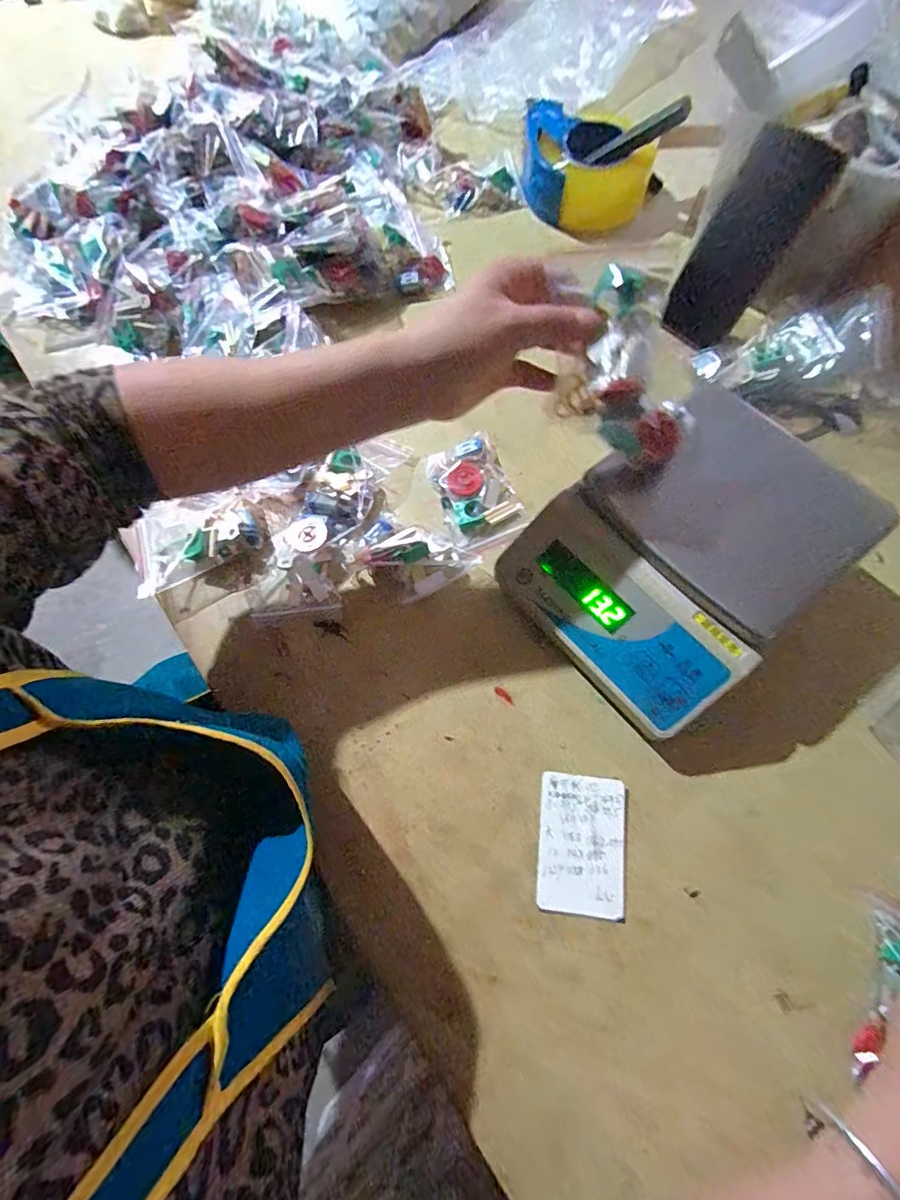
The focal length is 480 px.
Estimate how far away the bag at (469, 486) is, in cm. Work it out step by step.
Endpoints: (453, 448), (499, 541)
Real size ≈ 9.8 cm
Size in the image = √((499 − 453)² + (541 − 448)²) = 104 px
Depth = focal length × real size ÷ size in the image = 480 × 9.8 ÷ 104 = 45.2 cm
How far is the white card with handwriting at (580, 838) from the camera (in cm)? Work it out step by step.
Endpoints: (585, 775), (578, 917)
Real size ≈ 10.2 cm
Size in the image = √((585 − 578)² + (917 − 775)²) = 142 px
Depth = focal length × real size ÷ size in the image = 480 × 10.2 ÷ 142 = 34.5 cm
